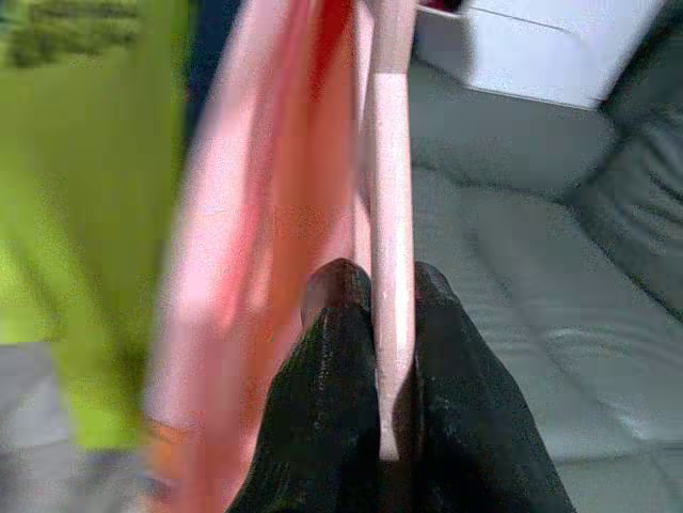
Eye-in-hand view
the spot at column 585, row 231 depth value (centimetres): 81
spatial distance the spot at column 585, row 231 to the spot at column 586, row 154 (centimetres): 17
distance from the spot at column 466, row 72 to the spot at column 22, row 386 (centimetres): 104
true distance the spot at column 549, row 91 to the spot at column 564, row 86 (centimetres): 3
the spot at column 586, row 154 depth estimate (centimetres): 87
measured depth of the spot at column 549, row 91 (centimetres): 87
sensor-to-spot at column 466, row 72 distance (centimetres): 82
